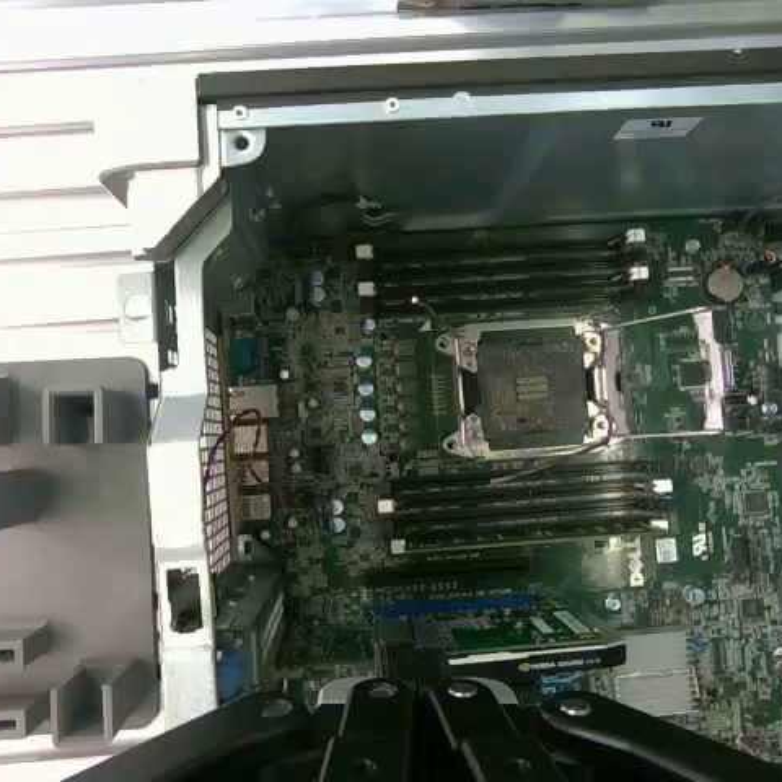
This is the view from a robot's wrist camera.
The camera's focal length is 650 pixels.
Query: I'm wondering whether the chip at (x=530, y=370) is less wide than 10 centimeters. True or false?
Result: True
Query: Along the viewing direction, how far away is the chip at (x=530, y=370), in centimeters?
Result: Estimated at 35.7 centimeters.
